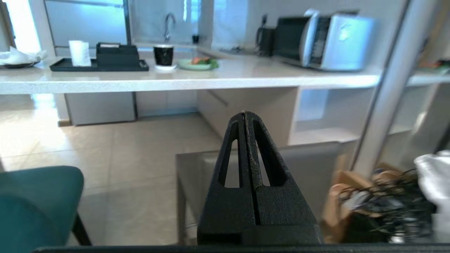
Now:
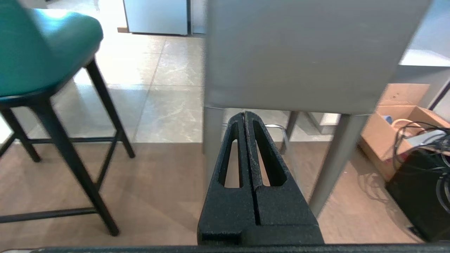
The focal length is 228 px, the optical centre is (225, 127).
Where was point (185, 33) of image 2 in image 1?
[132, 118]
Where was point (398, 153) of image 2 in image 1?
[341, 218]
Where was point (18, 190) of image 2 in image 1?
out of view
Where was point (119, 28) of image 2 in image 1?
[59, 122]
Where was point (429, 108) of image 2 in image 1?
[350, 170]
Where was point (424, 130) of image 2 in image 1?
[352, 190]
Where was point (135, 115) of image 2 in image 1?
[98, 227]
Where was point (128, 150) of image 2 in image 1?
out of view
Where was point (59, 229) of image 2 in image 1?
out of view
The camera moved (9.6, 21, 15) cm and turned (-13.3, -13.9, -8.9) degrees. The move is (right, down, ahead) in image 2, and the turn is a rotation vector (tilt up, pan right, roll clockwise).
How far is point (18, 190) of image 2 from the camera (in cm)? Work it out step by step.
Same point in image 1: out of view, so can't triangulate
Estimated depth ~ 86.4 cm
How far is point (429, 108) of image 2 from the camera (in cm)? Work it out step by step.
Same point in image 1: (350, 170)
Lens distortion: small
Without the rotation = (350, 170) rotated by (13.3, 13.9, 8.9) degrees = (423, 146)
Shift in y = 146 - 108 = 38 px
Pixels from centre = 146 - 127 = 19 px
Depth = (focal length * move down - pixels from centre * move ahead) / shift = (228 * 21 - 19 * 15) / 38 = (4788 - 285) / 38 = 4503 / 38 = 118.5 cm
